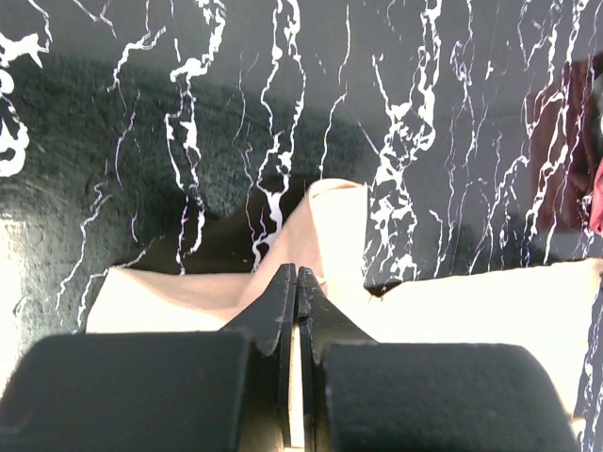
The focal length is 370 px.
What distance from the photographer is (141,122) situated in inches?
8.21

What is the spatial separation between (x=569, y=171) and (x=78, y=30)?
0.491m

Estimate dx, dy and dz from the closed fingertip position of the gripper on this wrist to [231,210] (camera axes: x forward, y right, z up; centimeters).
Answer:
(9.2, -4.5, 3.2)

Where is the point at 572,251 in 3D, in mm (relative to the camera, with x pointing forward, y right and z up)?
(456, 338, -28)

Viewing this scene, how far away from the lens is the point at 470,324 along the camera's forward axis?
377 mm

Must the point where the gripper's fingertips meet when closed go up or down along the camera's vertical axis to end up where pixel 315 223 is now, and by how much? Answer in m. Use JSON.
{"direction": "up", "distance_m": 0.023}

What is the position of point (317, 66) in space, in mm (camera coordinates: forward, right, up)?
(254, 10, 113)

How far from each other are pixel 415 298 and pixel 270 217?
164mm

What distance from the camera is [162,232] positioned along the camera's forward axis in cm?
22.3

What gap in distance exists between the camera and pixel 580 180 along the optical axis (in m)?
0.440

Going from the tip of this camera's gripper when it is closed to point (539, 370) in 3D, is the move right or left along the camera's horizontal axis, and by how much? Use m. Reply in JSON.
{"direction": "right", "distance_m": 0.023}

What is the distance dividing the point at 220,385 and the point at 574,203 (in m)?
0.532

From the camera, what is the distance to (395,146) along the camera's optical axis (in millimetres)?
297

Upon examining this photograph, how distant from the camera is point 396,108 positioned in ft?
0.959

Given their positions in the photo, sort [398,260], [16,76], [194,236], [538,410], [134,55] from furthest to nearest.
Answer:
1. [398,260]
2. [194,236]
3. [134,55]
4. [16,76]
5. [538,410]

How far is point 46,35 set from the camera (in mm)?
182

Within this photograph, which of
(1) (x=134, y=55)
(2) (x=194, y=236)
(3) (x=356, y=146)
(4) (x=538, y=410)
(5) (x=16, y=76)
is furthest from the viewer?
(3) (x=356, y=146)

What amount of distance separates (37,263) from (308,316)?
6.98 inches

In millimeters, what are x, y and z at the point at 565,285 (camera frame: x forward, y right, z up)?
(459, 332, -71)

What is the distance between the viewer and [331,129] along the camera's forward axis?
0.267 meters

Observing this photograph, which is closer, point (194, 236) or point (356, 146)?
point (194, 236)

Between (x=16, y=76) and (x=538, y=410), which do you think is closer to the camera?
(x=538, y=410)

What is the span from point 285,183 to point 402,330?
0.578ft

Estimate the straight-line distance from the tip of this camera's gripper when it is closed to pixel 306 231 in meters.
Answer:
0.104

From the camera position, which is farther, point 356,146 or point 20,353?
point 356,146

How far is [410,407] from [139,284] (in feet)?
0.705

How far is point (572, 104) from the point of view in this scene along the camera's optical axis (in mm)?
408
